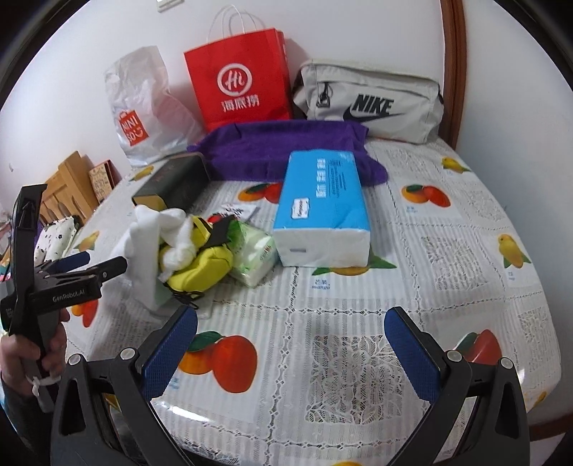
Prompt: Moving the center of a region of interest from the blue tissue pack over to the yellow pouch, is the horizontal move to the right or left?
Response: left

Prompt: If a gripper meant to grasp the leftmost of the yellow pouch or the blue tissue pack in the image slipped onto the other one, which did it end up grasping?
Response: the blue tissue pack

